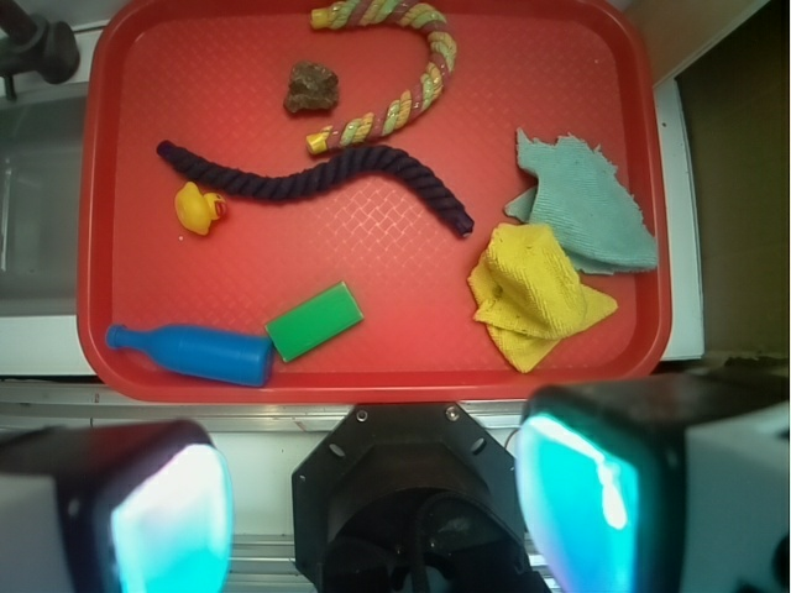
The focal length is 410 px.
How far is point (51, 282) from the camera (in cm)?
27.7
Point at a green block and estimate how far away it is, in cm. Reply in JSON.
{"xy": [314, 320], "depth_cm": 26.8}
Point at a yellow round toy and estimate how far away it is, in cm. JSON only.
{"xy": [195, 206], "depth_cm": 26.2}
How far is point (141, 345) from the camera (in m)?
0.260
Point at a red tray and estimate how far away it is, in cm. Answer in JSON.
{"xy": [124, 187], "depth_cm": 28.0}
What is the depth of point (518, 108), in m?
0.297
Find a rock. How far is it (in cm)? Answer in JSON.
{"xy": [309, 88], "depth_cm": 27.4}
